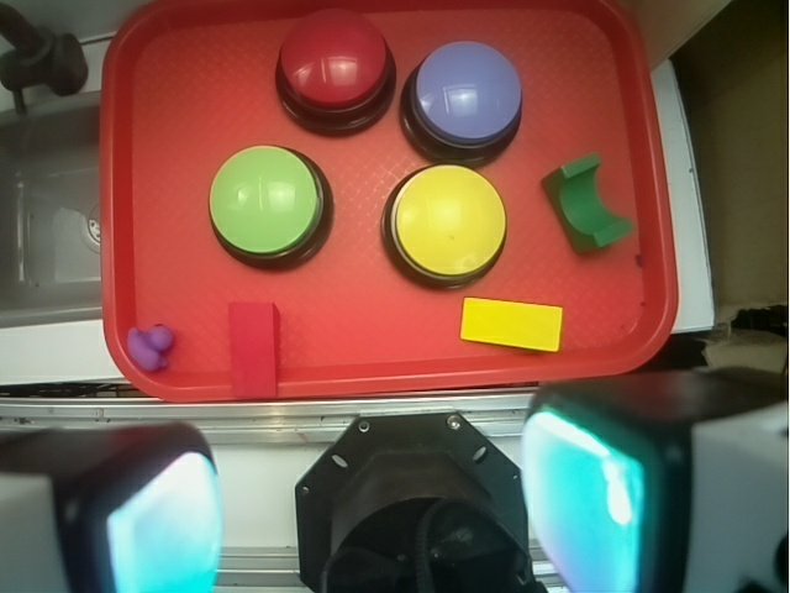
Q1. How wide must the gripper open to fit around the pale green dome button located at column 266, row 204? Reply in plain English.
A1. Maybe 80 millimetres.

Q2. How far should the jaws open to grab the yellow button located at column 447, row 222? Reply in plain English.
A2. I'd put it at 74 millimetres.

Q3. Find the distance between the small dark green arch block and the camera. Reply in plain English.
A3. The depth is 286 millimetres.

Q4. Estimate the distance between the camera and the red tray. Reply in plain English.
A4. 292 millimetres or so.

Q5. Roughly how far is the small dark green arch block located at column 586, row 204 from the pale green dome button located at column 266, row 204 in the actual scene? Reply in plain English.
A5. roughly 224 millimetres

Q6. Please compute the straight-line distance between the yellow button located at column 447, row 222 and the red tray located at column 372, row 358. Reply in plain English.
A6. ~108 millimetres

